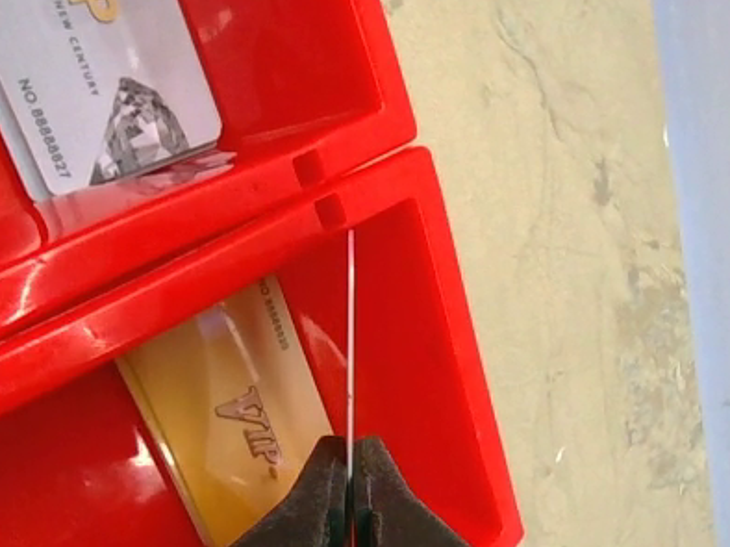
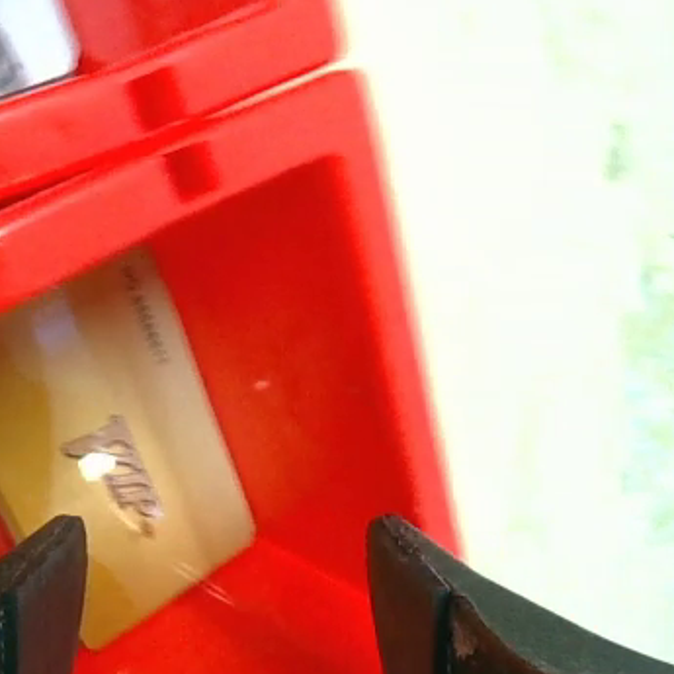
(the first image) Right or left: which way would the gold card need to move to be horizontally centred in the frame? right
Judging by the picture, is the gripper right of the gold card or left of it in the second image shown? right
